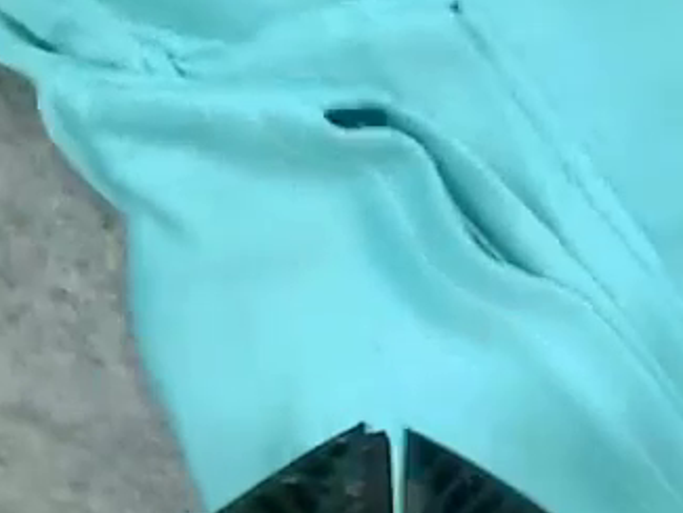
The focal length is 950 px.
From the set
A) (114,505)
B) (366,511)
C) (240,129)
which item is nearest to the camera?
(366,511)

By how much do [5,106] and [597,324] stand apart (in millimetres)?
112

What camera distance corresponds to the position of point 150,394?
193mm

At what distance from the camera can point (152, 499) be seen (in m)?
0.203

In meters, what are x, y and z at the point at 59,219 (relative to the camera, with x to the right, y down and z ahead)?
(-0.051, -0.006, 0.182)

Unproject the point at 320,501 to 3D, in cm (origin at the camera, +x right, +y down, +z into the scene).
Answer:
(-0.3, 3.0, 11.5)

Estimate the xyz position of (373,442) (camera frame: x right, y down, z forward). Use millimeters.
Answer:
(4, 26, 130)

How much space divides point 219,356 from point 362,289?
0.030 metres

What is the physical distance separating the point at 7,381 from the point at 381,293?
3.01 inches

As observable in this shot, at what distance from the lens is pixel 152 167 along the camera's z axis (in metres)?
0.170

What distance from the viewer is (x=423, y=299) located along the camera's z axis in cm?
17.5

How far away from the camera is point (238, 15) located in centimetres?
16.5

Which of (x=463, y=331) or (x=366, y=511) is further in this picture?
(x=463, y=331)

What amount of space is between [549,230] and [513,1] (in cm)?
4.0

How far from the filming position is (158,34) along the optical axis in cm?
16.6

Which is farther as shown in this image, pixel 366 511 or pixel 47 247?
pixel 47 247

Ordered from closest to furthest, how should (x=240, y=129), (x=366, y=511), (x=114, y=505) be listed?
1. (x=366, y=511)
2. (x=240, y=129)
3. (x=114, y=505)

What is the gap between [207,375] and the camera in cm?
18.1

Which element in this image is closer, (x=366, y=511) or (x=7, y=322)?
(x=366, y=511)

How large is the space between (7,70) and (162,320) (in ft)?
0.162

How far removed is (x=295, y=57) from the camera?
0.539 feet

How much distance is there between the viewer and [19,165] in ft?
0.586

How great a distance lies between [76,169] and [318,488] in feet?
0.276
